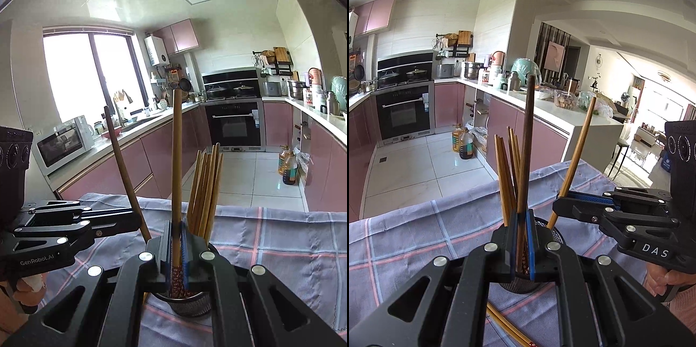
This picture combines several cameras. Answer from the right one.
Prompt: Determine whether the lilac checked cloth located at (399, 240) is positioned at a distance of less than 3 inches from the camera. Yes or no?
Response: No

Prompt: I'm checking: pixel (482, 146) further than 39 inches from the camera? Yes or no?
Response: Yes

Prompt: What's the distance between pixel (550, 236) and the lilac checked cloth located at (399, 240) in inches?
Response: 10.9 inches

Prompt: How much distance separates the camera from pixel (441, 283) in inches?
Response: 2.0 inches

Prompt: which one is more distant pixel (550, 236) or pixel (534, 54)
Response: Pixel (534, 54)

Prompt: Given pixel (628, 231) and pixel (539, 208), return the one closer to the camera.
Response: Pixel (628, 231)

